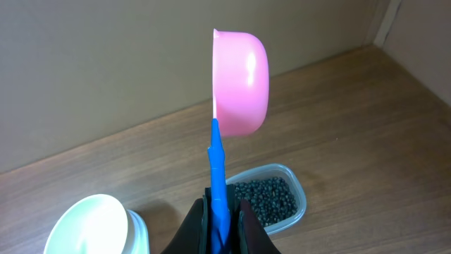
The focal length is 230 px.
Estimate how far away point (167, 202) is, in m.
0.534
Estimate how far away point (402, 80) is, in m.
0.589
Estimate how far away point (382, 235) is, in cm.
41.3
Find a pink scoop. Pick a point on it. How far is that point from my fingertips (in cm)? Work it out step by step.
Where the fingertips would meet: at (222, 210), depth ≈ 9.5 cm
Pink scoop: at (240, 60), depth ≈ 13.5 cm
Forward = object depth - fingertip depth = 13.5 - 9.5 = 4.0 cm
Right of the fingertips ≈ 1.1 cm
Down from the fingertips ≈ -7.4 cm
Total distance = √(forward² + right² + down²) = √(4.0² + 1.1² + (-7.4)²) = 8.5 cm
